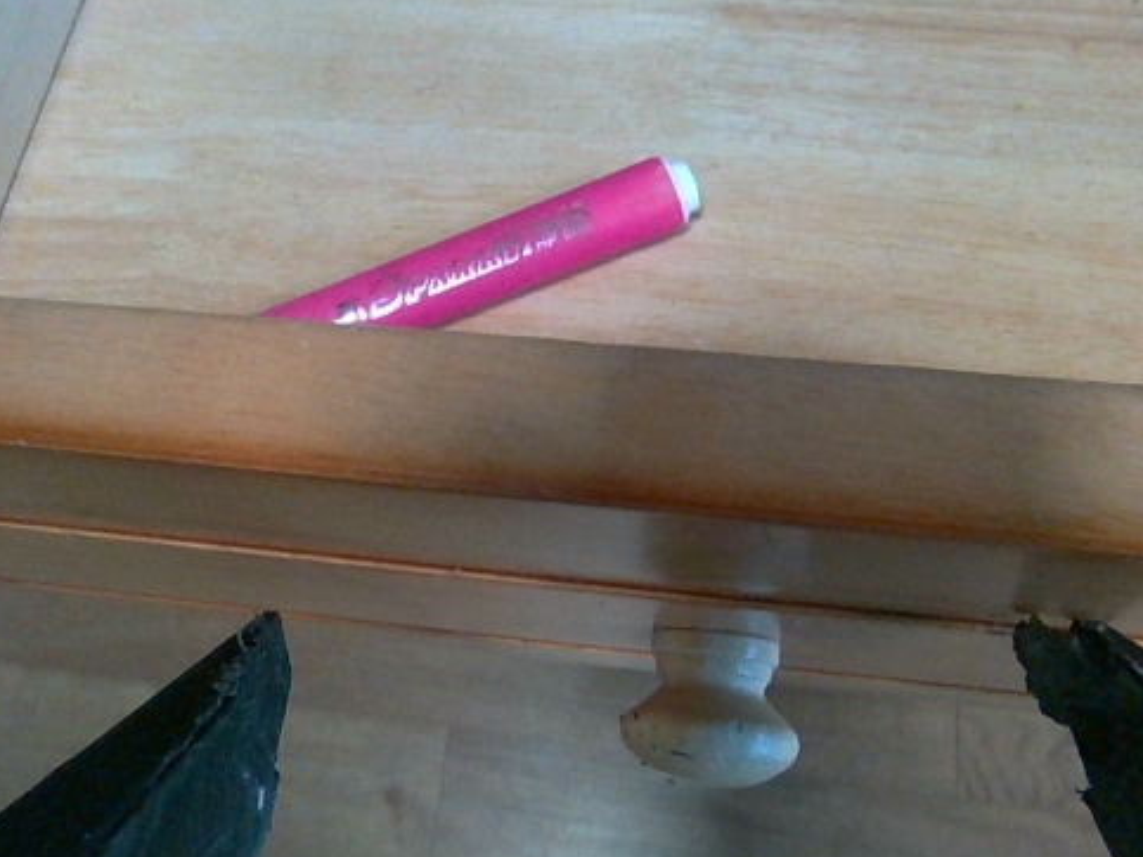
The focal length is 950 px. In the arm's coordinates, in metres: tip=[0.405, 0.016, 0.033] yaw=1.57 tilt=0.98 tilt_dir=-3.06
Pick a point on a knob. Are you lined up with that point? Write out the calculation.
Knob: at (708, 711)
Going straight down, the gripper lands at: (652, 634)
Offset right in the image ≈ 0.007 m
Offset up in the image ≈ -0.004 m
Image right, in the arm's axes = (cos(yaw), sin(yaw)) = (cos(1.57), sin(1.57)) = (0.001, 1.000)
Image up, in the arm's axes = (-sin(yaw), cos(yaw)) = (-1.000, 0.001)
Move = offset right × image right + offset up × image up = 0.007 × (0.001, 1.000) + (-0.004) × (-1.000, 0.001) = (0.004, 0.007) m
Target = tip + move = (0.405, 0.016) + (0.004, 0.007) = (0.409, 0.023) m
Distance to move = √(0.004² + 0.007²) = 0.008 m
Lined up (within 0.02 m)? 0.008 < 0.02, so yes
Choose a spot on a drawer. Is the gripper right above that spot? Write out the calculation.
Drawer: at (531, 424)
Going straight down, the gripper lands at: (652, 634)
Offset right in the image ≈ -0.009 m
Offset up in the image ≈ 0.010 m
Image right, in the arm's axes = (cos(yaw), sin(yaw)) = (cos(1.57), sin(1.57)) = (0.001, 1.000)
Image up, in the arm's axes = (-sin(yaw), cos(yaw)) = (-1.000, 0.001)
Move = offset right × image right + offset up × image up = -0.009 × (0.001, 1.000) + 0.010 × (-1.000, 0.001) = (-0.010, -0.009) m
Target = tip + move = (0.405, 0.016) + (-0.010, -0.009) = (0.395, 0.007) m
Distance to move = √((-0.010)² + (-0.009)²) = 0.013 m
Lined up (within 0.02 m)? 0.013 < 0.02, so yes
